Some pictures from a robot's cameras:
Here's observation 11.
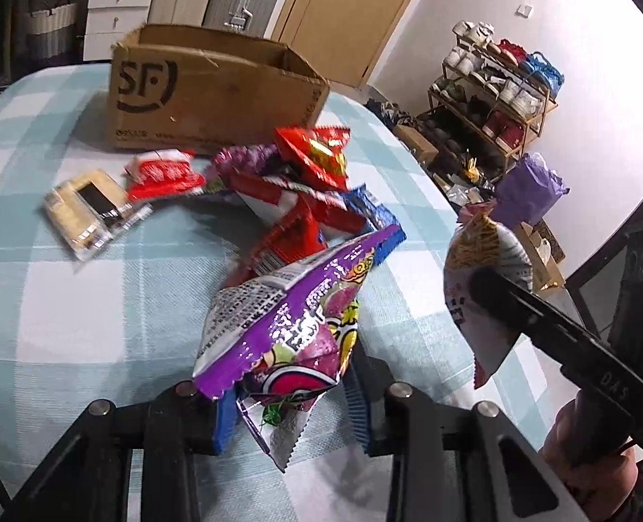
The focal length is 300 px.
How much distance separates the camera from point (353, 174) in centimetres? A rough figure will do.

37 centimetres

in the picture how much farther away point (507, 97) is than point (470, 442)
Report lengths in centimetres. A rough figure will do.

129 centimetres

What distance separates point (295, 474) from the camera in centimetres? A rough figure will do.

15 centimetres

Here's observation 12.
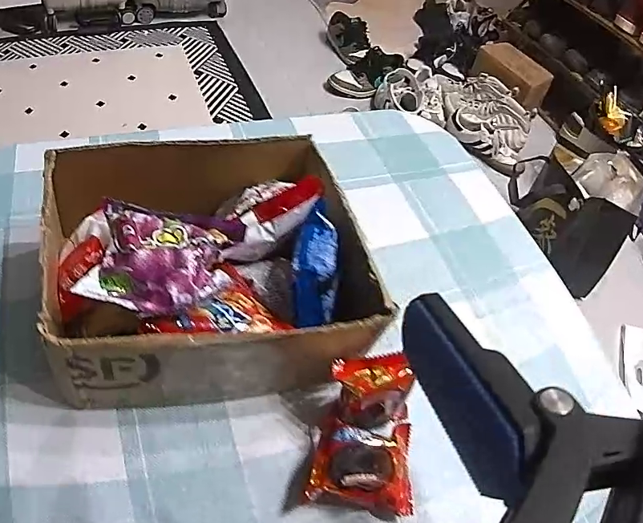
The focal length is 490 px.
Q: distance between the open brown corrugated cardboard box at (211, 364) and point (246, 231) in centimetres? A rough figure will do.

10 centimetres

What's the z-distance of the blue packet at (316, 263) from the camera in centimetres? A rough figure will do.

38 centimetres

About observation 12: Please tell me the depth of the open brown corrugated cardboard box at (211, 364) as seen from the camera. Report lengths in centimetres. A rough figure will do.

33 centimetres

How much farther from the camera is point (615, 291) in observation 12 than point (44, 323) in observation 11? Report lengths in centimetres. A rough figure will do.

133 centimetres

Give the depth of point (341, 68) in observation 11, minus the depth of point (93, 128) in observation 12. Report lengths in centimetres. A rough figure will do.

105 centimetres

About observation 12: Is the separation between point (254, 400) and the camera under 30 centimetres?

Nope

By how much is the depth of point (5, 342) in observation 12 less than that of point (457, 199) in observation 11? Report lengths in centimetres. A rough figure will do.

95 centimetres

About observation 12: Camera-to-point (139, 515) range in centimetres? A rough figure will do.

31 centimetres

